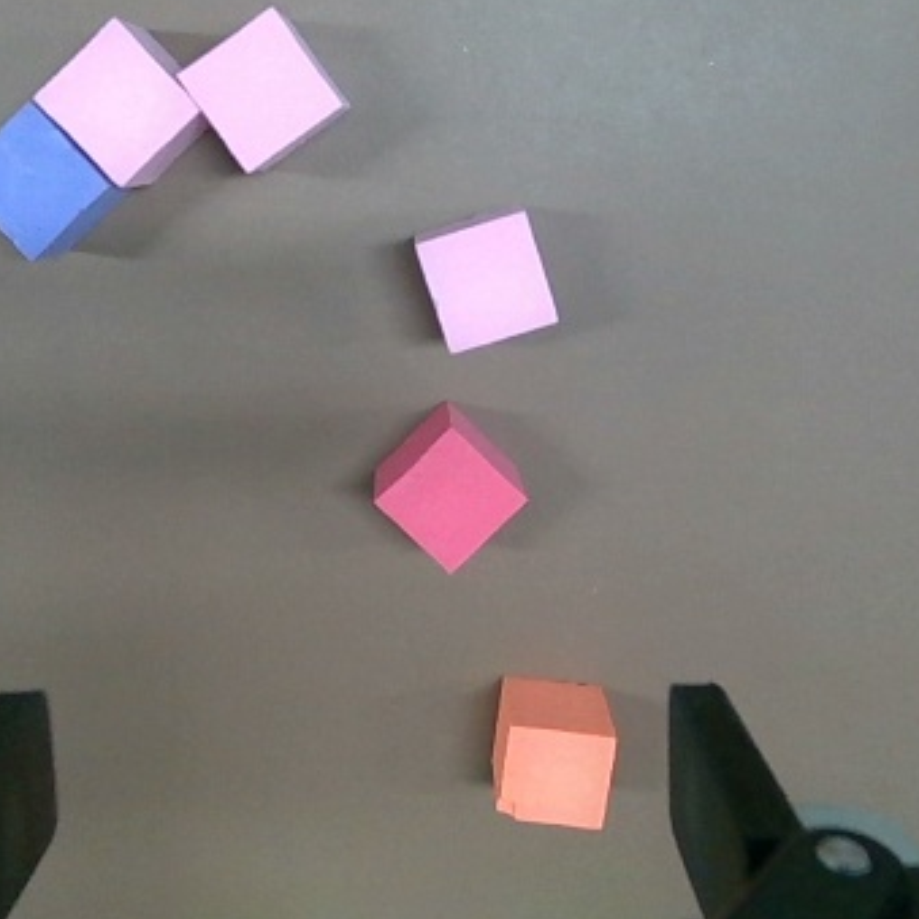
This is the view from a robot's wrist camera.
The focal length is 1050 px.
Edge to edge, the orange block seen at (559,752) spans 69 mm.
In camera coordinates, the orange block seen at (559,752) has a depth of 590 mm.
